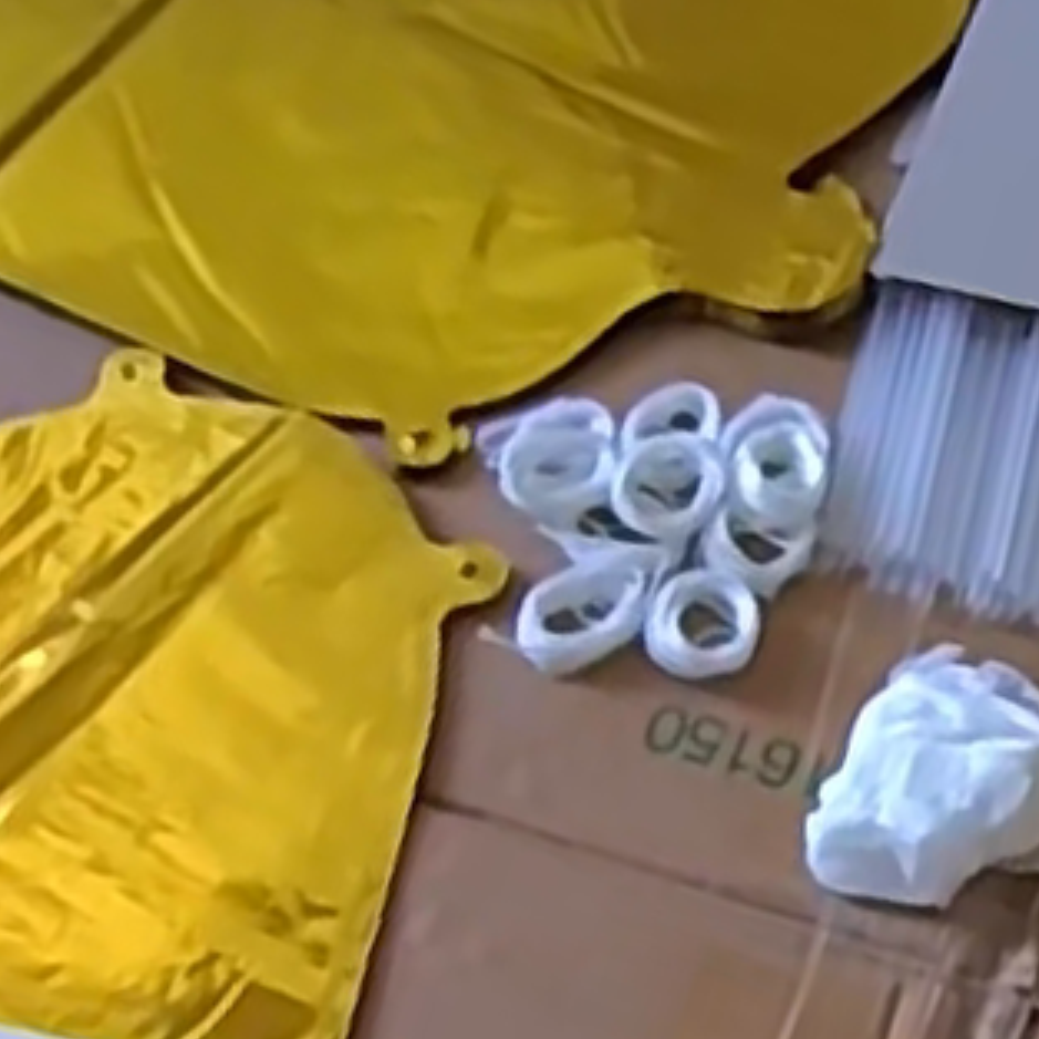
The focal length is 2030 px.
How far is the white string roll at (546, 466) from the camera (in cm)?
47.4
